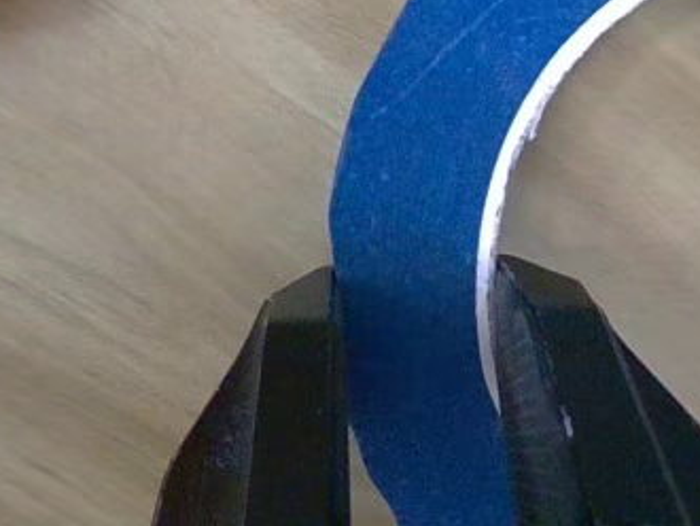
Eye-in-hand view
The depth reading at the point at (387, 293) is 98 mm.
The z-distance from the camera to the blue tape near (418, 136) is 97 mm.
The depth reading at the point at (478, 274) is 98 mm.
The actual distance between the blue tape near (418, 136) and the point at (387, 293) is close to 19 mm.
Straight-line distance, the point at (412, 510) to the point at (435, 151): 43 mm.
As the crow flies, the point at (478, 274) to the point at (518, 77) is 23 mm.
